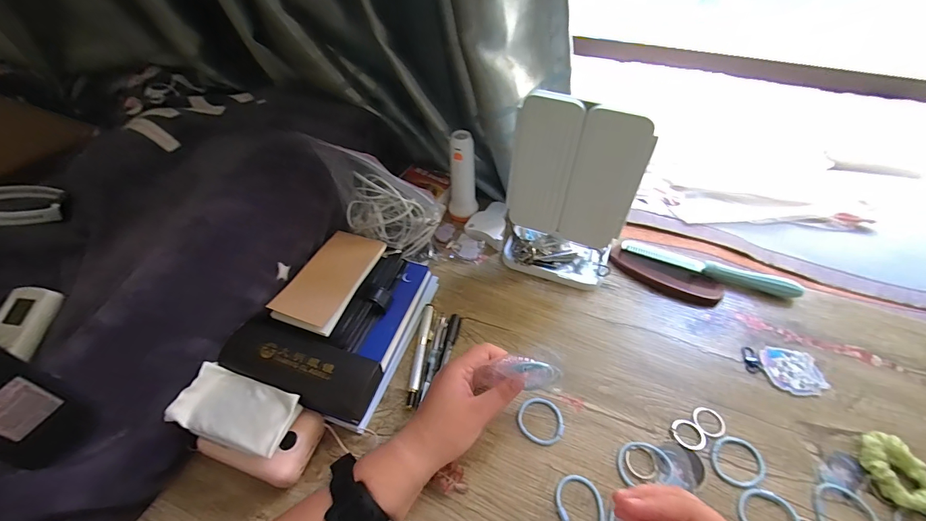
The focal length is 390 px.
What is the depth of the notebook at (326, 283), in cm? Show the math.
Opposite edges: (355, 234), (294, 325)
True span parallel to the image plane ≈ 12.8 cm
Apparent span = √((355 − 294)² + (325 − 234)²) = 110 px
Depth = focal length × true span / apparent span = 390 × 12.8 / 110 = 45.4 cm
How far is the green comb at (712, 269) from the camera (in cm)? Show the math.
Opposite edges: (620, 247), (803, 293)
True span parallel to the image plane ≈ 26.0 cm
Apparent span = √((803 − 620)² + (293 − 247)²) = 189 px
Depth = focal length × true span / apparent span = 390 × 26.0 / 189 = 53.7 cm
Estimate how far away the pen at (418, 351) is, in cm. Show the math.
Opposite edges: (429, 304), (410, 408)
True span parallel to the image plane ≈ 12.7 cm
Apparent span = √((429 − 410)² + (408 − 304)²) = 106 px
Depth = focal length × true span / apparent span = 390 × 12.7 / 106 = 46.7 cm
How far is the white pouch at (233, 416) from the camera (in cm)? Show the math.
Opposite edges: (182, 390), (287, 432)
True span parallel to the image plane ≈ 10.7 cm
Apparent span = √((287 − 182)² + (432 − 390)²) = 113 px
Depth = focal length × true span / apparent span = 390 × 10.7 / 113 = 36.9 cm
